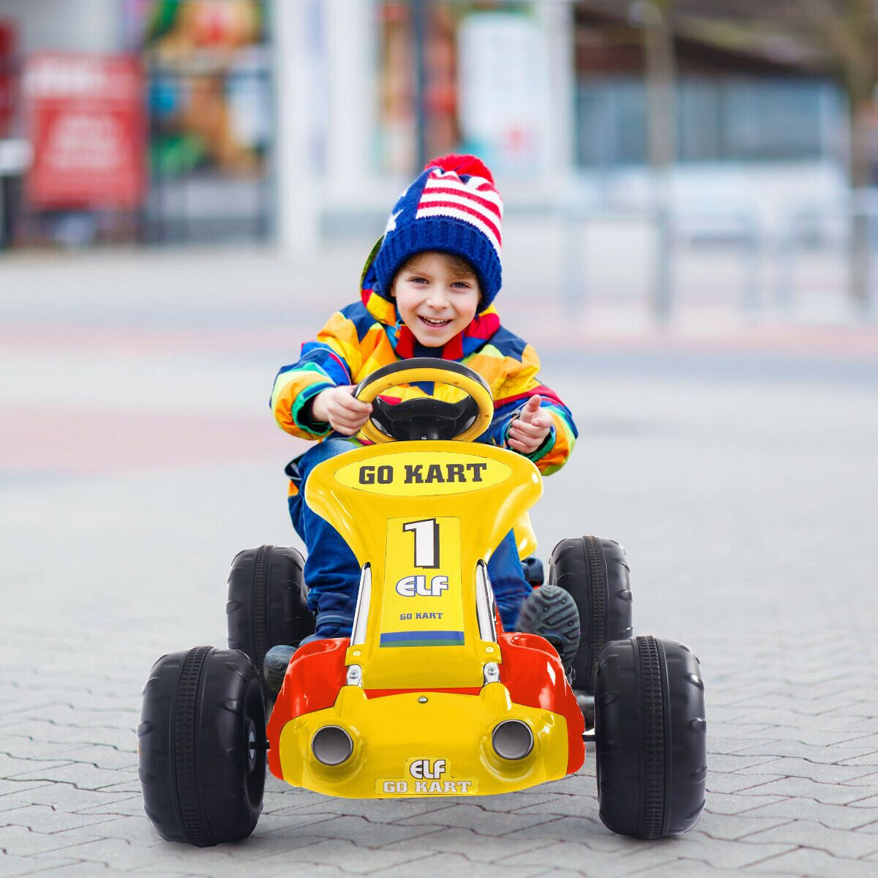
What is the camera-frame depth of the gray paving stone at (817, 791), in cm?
682.2
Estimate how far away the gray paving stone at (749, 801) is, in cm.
669.9
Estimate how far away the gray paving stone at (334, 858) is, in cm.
608.9
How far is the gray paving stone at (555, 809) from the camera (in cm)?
664.0
